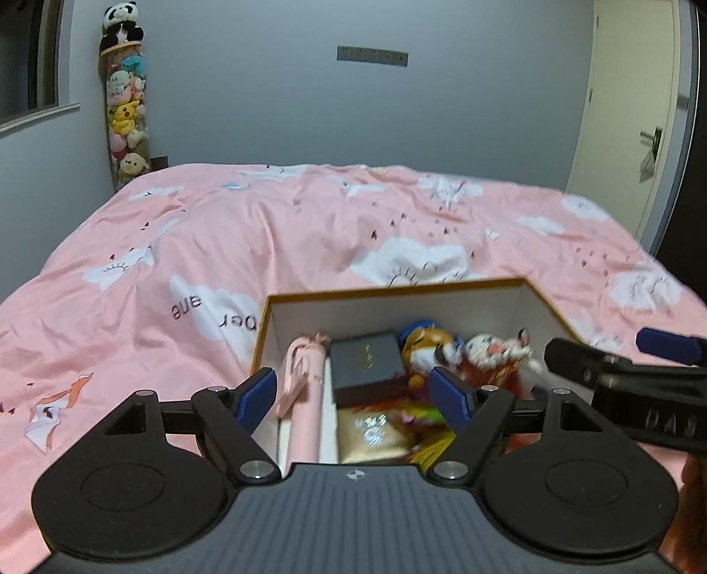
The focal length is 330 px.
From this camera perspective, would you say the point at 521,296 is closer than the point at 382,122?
Yes

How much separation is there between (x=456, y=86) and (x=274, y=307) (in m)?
2.07

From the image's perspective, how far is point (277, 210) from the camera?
521mm

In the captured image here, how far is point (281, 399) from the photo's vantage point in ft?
0.95

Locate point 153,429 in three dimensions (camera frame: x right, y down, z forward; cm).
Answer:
(-5.2, 3.5, 6.9)

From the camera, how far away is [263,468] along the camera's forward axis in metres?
0.06

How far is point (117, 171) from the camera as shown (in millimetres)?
1543

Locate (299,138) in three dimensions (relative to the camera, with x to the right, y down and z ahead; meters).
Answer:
(-0.343, -0.955, 1.834)

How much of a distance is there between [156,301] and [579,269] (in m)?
0.80

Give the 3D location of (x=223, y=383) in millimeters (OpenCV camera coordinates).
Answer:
(-137, 92, 315)

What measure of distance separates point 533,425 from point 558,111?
266.5cm

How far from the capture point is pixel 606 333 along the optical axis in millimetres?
423

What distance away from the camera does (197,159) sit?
71.26 inches

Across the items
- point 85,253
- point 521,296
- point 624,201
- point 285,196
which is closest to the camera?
point 521,296

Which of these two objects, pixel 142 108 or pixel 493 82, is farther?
pixel 493 82

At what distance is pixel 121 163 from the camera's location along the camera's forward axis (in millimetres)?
1515

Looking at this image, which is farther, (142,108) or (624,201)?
(624,201)

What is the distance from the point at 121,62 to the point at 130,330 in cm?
191.7

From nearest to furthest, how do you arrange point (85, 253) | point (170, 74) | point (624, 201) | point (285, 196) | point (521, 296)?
point (521, 296), point (85, 253), point (285, 196), point (170, 74), point (624, 201)

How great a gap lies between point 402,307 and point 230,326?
19.3 centimetres

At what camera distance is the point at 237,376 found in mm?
307

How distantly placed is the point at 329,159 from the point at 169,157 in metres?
1.07

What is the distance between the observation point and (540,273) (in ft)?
1.87
